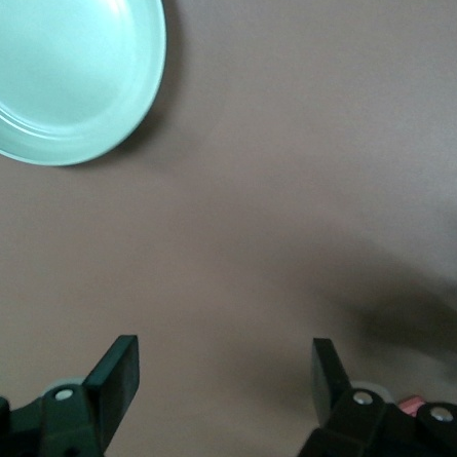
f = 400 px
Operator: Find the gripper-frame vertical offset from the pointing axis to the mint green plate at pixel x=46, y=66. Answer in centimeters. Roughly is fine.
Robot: up 17 centimeters
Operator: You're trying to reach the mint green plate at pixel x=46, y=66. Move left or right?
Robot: left
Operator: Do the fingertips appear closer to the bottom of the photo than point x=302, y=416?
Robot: no
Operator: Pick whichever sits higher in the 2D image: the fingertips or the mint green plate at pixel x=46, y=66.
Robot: the mint green plate at pixel x=46, y=66
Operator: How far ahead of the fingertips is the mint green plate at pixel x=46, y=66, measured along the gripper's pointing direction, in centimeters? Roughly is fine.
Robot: 17 centimeters
